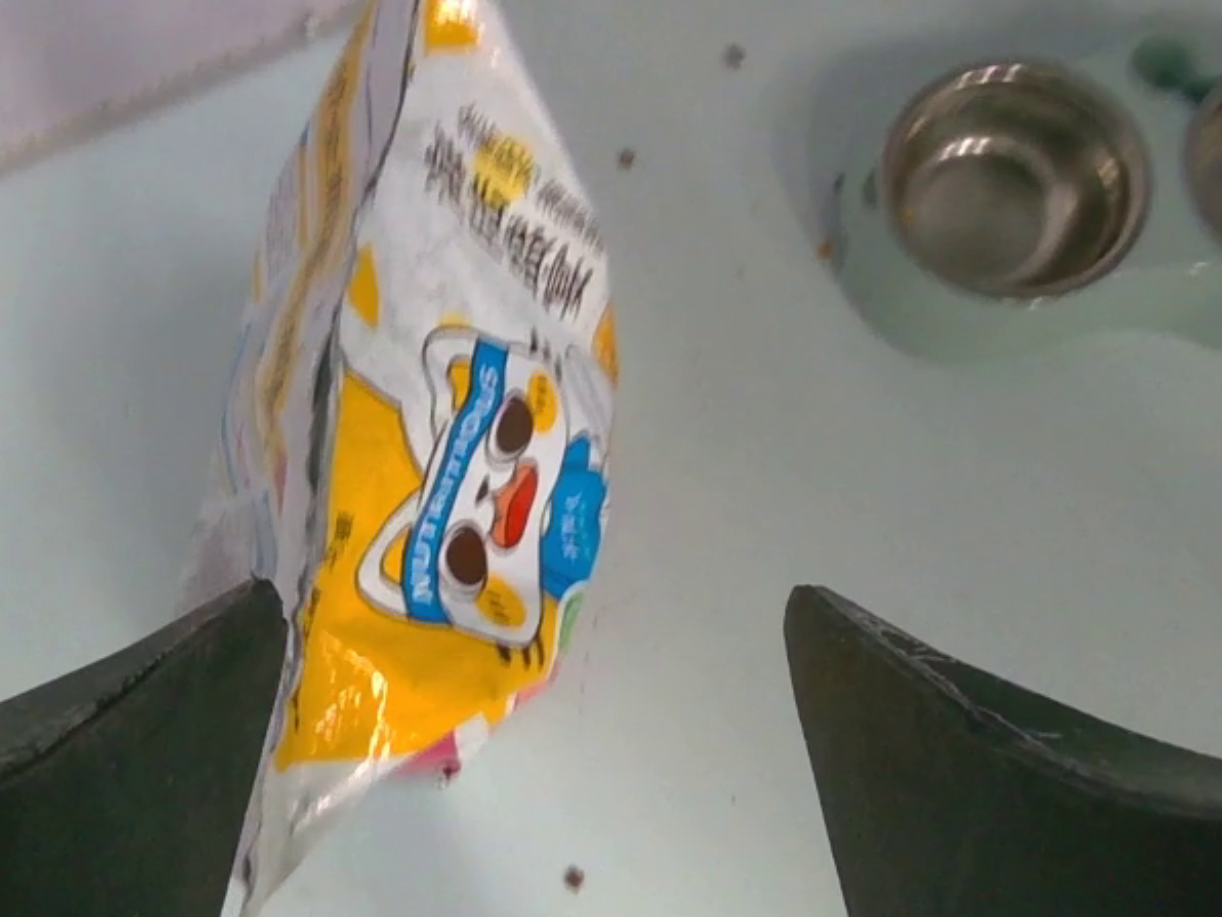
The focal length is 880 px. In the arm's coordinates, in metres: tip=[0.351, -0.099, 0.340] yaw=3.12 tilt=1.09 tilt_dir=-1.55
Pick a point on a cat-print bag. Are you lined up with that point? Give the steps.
Cat-print bag: pixel (409, 462)
Where the gripper would land if it went straight down: (586, 653)
Offset right in the picture ≈ -0.047 m
Offset up in the picture ≈ 0.051 m
Picture right, in the arm's axes = (cos(yaw), sin(yaw)) = (cos(3.12), sin(3.12)) = (-1.000, 0.022)
Picture up, in the arm's axes = (-sin(yaw), cos(yaw)) = (-0.022, -1.000)
Move = offset right × picture right + offset up × picture up = -0.047 × (-1.000, 0.022) + 0.051 × (-0.022, -1.000) = (0.046, -0.052) m
Goal = tip + move = (0.351, -0.099) + (0.046, -0.052) = (0.397, -0.151) m
Distance to move = √(0.046² + (-0.052)²) = 0.069 m
Lined up (within 0.02 m)? 0.069 ≥ 0.02, so no
